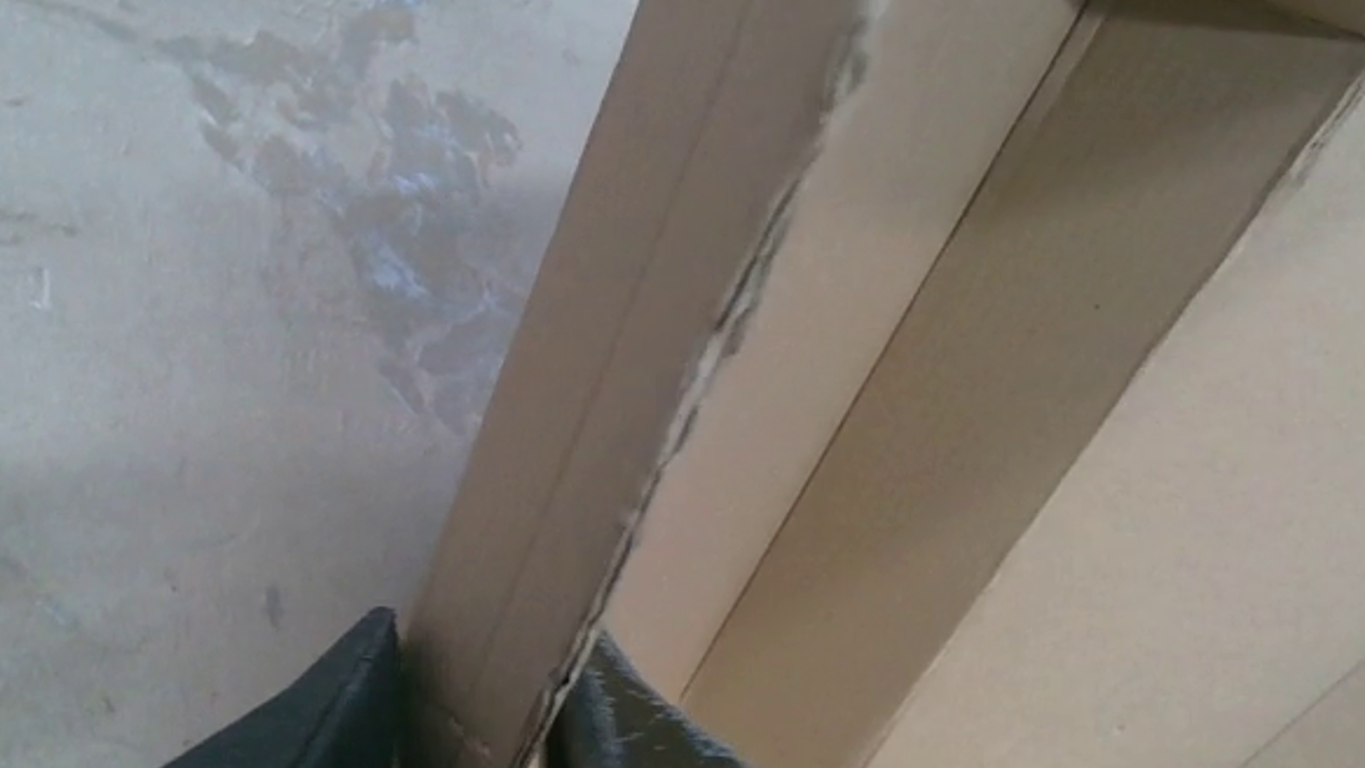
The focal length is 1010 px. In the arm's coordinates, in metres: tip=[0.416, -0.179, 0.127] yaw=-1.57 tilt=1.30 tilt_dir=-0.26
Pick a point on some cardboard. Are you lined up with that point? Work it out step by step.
Cardboard: pixel (984, 499)
Going straight down, the gripper lands at: (146, 686)
Error right in the picture ≈ 0.158 m
Error up in the picture ≈ 0.050 m
Picture right, in the arm's axes = (cos(yaw), sin(yaw)) = (cos(-1.57), sin(-1.57)) = (0.001, -1.000)
Picture up, in the arm's axes = (-sin(yaw), cos(yaw)) = (1.000, 0.001)
Move = error right · picture right + error up · picture up = 0.158 · (0.001, -1.000) + 0.050 · (1.000, 0.001) = (0.050, -0.158) m
New position = tip + move = (0.416, -0.179) + (0.050, -0.158) = (0.466, -0.337) m
Length of the move = √(0.050² + (-0.158)²) = 0.166 m
Lined up (within 0.02 m)? 0.166 ≥ 0.02, so no
